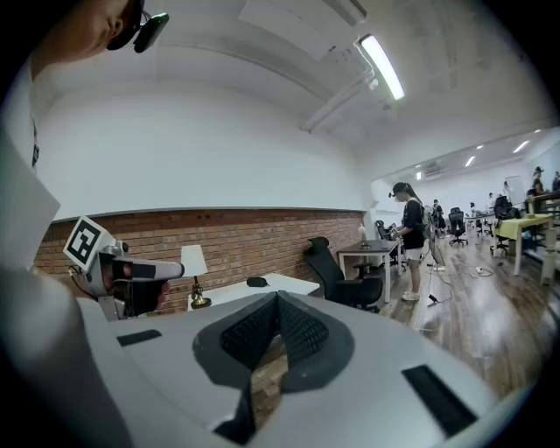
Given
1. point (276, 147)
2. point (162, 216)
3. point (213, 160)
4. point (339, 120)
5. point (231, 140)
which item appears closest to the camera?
point (162, 216)

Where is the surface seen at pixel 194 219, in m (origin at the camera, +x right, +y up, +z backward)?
(-0.745, 0.065, -1.043)

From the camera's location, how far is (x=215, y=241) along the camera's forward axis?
111.7cm

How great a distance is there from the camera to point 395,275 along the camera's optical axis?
6.893 feet

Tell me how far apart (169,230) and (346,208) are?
248.0 cm

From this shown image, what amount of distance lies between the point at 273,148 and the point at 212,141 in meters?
0.722

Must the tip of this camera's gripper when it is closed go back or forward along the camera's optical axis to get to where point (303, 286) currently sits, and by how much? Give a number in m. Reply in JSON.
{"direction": "forward", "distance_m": 0.765}

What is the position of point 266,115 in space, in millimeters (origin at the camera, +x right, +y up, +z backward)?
(-185, 1570, -1528)

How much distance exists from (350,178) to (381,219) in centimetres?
162.3

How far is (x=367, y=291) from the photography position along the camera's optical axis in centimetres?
98.3

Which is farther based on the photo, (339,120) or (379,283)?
(339,120)

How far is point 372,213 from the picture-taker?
2800mm

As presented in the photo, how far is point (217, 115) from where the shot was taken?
1123 mm

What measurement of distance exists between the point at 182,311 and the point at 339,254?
2.152m

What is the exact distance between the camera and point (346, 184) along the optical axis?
2367mm

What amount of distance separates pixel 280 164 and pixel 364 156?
102.96 inches

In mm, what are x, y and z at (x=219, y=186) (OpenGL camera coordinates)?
(-526, 347, -1066)

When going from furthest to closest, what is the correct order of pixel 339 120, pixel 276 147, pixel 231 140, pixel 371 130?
1. pixel 371 130
2. pixel 339 120
3. pixel 276 147
4. pixel 231 140

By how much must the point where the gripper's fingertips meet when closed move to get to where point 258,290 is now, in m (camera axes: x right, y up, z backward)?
(-0.144, -0.410, -0.782)

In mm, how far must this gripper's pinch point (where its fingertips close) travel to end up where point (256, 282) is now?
946

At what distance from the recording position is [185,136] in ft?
3.037

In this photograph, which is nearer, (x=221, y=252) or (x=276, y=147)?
(x=221, y=252)

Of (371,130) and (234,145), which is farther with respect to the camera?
(371,130)

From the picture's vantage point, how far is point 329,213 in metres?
2.107

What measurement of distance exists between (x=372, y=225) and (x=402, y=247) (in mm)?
832

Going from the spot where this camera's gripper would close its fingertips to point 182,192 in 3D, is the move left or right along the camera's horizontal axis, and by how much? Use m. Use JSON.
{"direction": "left", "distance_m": 0.760}

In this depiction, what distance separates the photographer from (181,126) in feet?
2.958
